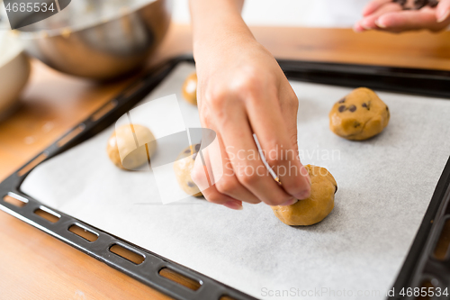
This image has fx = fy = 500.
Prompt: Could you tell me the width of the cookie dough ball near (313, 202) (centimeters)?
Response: 4.3

